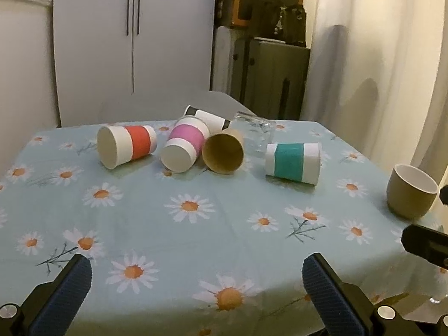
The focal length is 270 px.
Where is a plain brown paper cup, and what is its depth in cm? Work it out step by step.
Position in the image: (223, 152)
Endpoints: (202, 150), (244, 156)
Size in pixels = sqrt((244 - 202)^2 + (156 - 150)^2) = 42 px
Real size: about 7.1 cm
Distance = focal length * real size / size in pixels = 270 * 7.1 / 42 = 45.6 cm
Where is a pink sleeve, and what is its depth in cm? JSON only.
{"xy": [188, 134], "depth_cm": 43.9}
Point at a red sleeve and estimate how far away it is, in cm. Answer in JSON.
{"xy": [142, 141], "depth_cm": 44.8}
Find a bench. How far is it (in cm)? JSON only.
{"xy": [154, 239], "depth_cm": 31.0}
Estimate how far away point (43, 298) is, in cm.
7.3
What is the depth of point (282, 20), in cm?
109.0
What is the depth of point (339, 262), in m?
0.28
